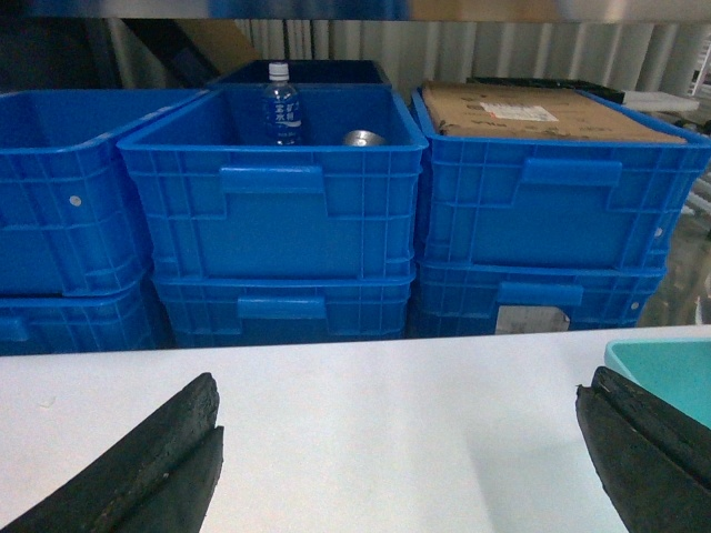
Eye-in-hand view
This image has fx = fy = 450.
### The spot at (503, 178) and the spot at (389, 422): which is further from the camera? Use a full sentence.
Between the spot at (503, 178) and the spot at (389, 422), the one lying at greater depth is the spot at (503, 178).

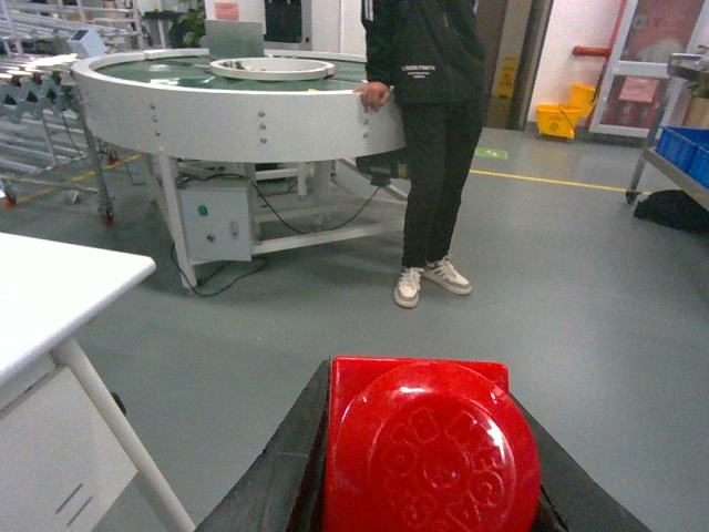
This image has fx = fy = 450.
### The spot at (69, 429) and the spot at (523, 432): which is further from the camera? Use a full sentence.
Between the spot at (69, 429) and the spot at (523, 432), the one lying at greater depth is the spot at (69, 429).

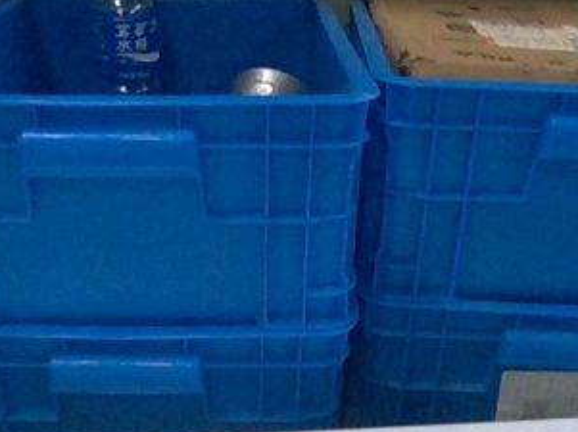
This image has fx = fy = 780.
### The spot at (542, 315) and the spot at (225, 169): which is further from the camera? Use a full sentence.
Between the spot at (542, 315) and the spot at (225, 169), the one lying at greater depth is the spot at (542, 315).

